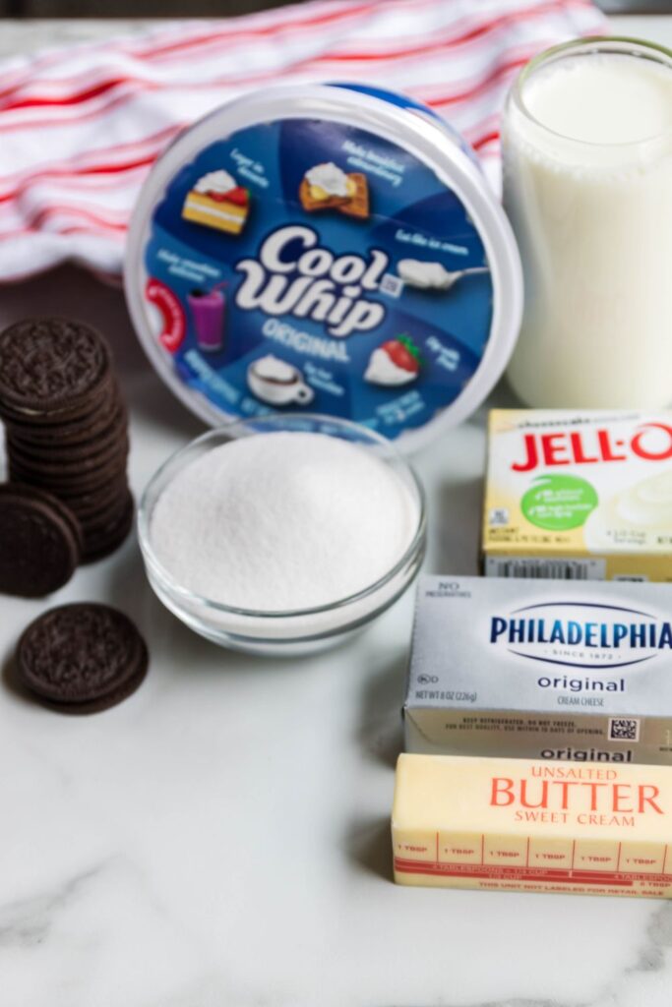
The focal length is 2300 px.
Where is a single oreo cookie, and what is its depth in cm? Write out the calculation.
Position in the image: (82, 657)
Opposite edges: (16, 660), (148, 655)
Size in pixels = √((148 − 16)² + (660 − 655)²) = 132 px
Real size ≈ 4.6 cm
Depth = focal length × real size ÷ size in pixels = 2300 × 4.6 ÷ 132 = 80.2 cm
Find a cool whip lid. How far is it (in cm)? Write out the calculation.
Position in the image: (325, 263)
Opposite edges: (134, 217), (520, 308)
Size in pixels = √((520 − 134)² + (308 − 217)²) = 397 px
Real size ≈ 14.6 cm
Depth = focal length × real size ÷ size in pixels = 2300 × 14.6 ÷ 397 = 84.6 cm
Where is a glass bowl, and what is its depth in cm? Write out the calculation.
Position in the image: (281, 622)
Opposite edges: (154, 590), (424, 511)
Size in pixels = √((424 − 154)² + (590 − 511)²) = 281 px
Real size ≈ 9.7 cm
Depth = focal length × real size ÷ size in pixels = 2300 × 9.7 ÷ 281 = 79.4 cm
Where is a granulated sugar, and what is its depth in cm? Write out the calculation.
Position in the image: (283, 520)
Opposite edges: (151, 533), (416, 510)
Size in pixels = √((416 − 151)² + (533 − 510)²) = 266 px
Real size ≈ 9.3 cm
Depth = focal length × real size ÷ size in pixels = 2300 × 9.3 ÷ 266 = 80.4 cm
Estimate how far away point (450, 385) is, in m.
0.859
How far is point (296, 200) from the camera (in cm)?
83.1
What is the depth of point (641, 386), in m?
0.854
